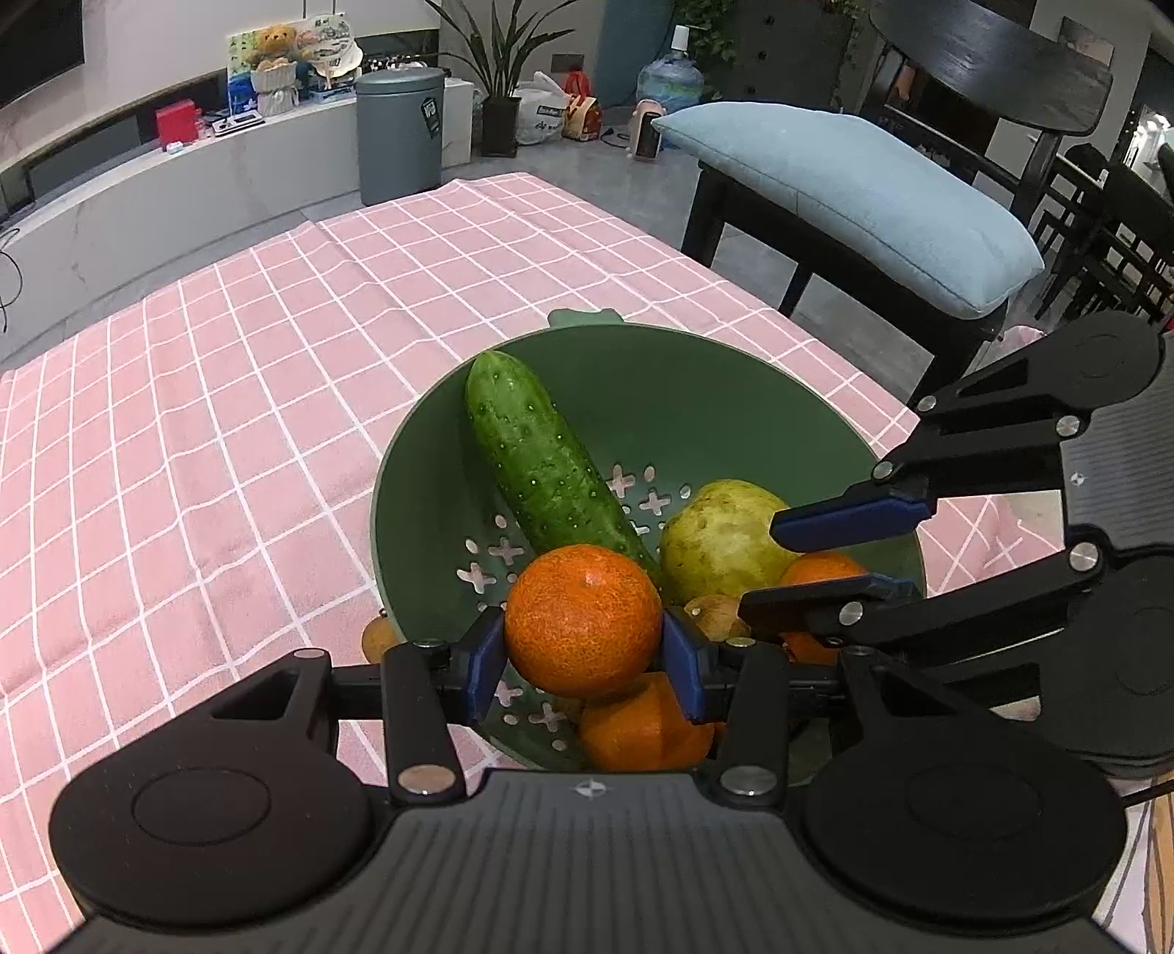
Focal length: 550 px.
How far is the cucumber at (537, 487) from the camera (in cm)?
19.8
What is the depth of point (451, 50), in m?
1.39
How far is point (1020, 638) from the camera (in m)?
0.09
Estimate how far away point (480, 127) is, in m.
1.58
